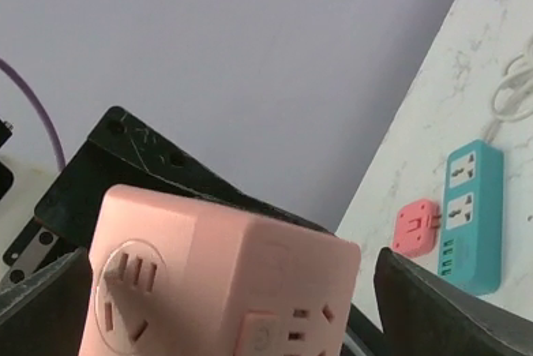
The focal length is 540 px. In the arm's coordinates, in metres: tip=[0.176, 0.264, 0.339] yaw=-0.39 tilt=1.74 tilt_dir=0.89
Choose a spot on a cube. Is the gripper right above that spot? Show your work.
Cube: at (216, 326)
Where the gripper would land: (232, 263)
Error right in the picture ≈ 0.000 m
Error up in the picture ≈ -0.026 m
Picture right, in the arm's axes = (cos(yaw), sin(yaw)) = (cos(-0.39), sin(-0.39)) = (0.925, -0.380)
Picture up, in the arm's axes = (-sin(yaw), cos(yaw)) = (0.380, 0.925)
Move = error right × picture right + error up × picture up = 0.000 × (0.925, -0.380) + (-0.026) × (0.380, 0.925) = (-0.010, -0.024) m
New position = tip + move = (0.176, 0.264) + (-0.010, -0.024) = (0.166, 0.240) m
Distance to move = √((-0.010)² + (-0.024)²) = 0.026 m
Lined up (within 0.02 m)? 0.026 ≥ 0.02, so no
